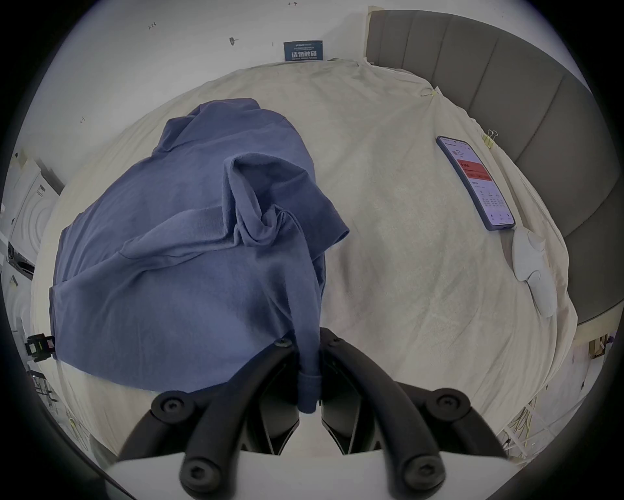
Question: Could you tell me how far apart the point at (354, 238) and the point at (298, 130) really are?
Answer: 171 mm

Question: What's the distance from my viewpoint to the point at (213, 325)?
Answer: 131 mm

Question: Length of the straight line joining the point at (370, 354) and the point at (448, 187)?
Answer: 200 mm

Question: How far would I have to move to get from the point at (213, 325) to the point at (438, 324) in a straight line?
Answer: 185 mm

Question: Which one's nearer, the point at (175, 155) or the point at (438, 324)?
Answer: The point at (438, 324)

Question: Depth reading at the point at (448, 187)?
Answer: 174 mm

